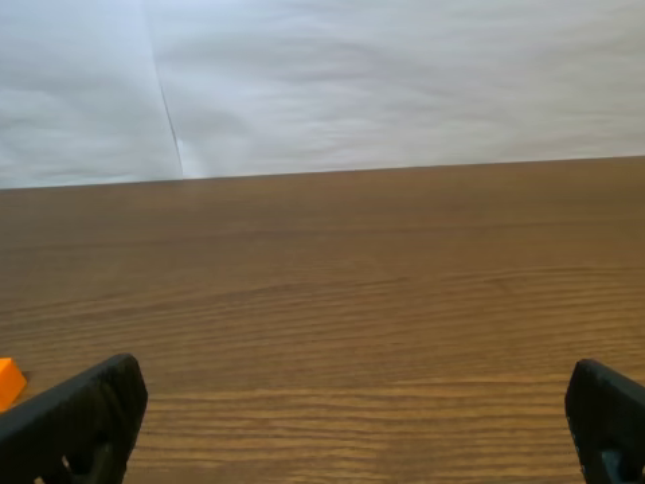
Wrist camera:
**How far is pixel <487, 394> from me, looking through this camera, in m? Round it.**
0.30

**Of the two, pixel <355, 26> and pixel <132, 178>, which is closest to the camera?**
pixel <355, 26>

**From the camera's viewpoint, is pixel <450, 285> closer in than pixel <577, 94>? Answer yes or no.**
Yes.

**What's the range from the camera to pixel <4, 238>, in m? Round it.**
0.55

